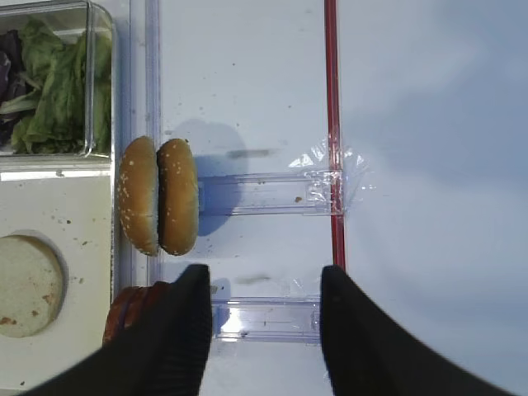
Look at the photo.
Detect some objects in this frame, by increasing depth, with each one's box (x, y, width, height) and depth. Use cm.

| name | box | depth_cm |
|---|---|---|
| sesame burger bun | [117, 136, 41, 120] | 27.4 |
| sesame burger bun | [158, 139, 41, 117] | 28.2 |
| clear plastic strip | [199, 171, 143, 44] | 34.9 |
| clear plastic strip | [213, 298, 107, 46] | 34.9 |
| green lettuce | [0, 20, 111, 133] | 35.2 |
| clear plastic container | [120, 0, 244, 343] | 36.3 |
| flat round bread | [0, 235, 64, 103] | 36.6 |
| clear plastic strip | [145, 0, 17, 285] | 38.0 |
| clear plastic container | [0, 0, 116, 167] | 38.0 |
| white tray | [0, 3, 119, 392] | 38.2 |

